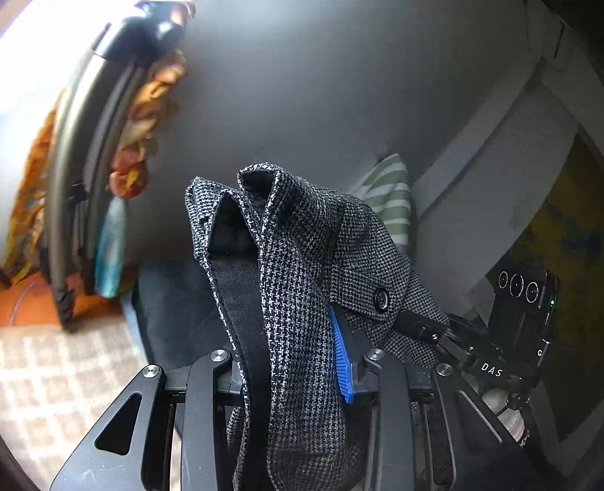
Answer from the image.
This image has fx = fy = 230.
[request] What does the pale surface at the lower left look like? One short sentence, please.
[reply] It looks like a beige cloth with a white checked pattern.
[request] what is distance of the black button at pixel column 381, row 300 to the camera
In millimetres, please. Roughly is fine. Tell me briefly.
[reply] Approximately 149 millimeters.
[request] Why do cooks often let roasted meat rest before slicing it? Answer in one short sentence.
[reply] Resting helps the meat keep more of its juices when it is cut.
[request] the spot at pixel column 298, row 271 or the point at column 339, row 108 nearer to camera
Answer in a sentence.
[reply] The spot at pixel column 298, row 271 is closer to the camera.
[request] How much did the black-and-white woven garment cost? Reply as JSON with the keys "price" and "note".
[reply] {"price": null, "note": "The photo doesn't show what the garment cost."}
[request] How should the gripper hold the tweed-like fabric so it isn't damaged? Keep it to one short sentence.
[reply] Pinch a thick fold of the fabric gently and lift slowly, without pulling on the button.
